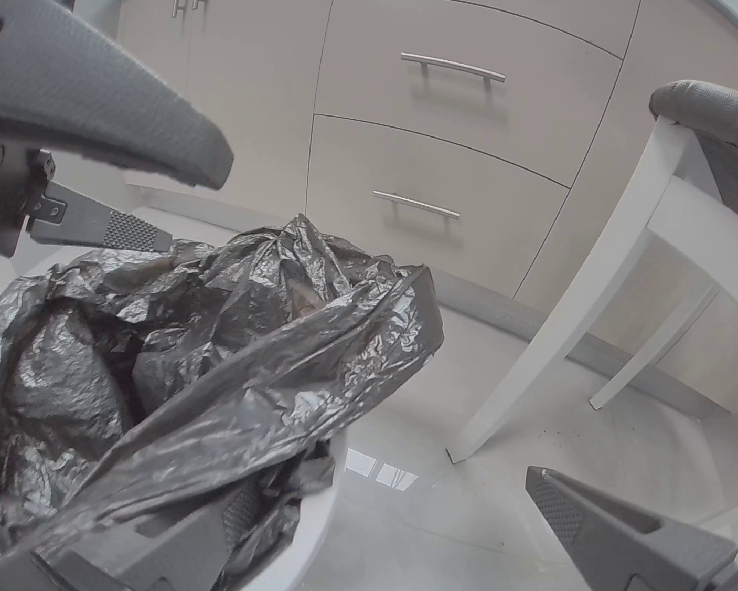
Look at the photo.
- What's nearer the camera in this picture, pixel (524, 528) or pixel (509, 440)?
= pixel (524, 528)
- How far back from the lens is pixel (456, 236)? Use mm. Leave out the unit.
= 472
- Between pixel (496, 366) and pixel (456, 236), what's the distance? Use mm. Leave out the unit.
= 262
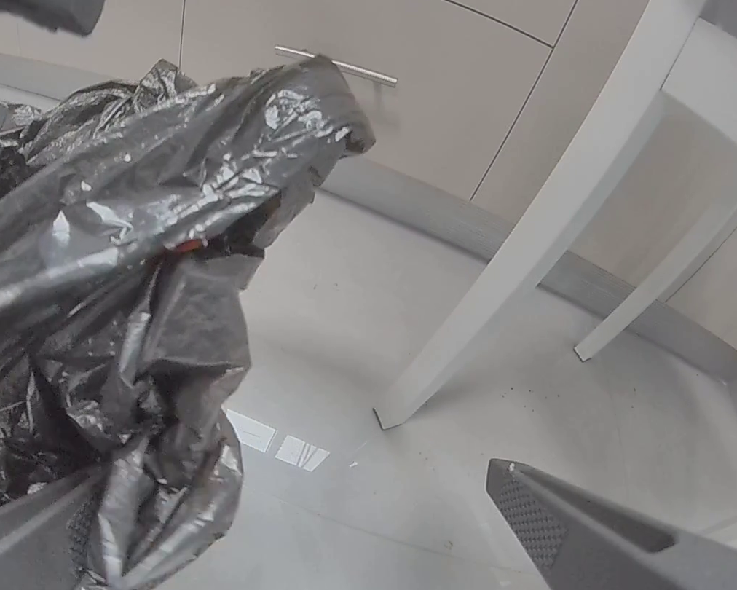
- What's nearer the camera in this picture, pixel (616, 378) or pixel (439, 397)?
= pixel (439, 397)
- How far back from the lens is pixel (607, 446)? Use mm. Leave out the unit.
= 468
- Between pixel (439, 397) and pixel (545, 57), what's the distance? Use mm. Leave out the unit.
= 402
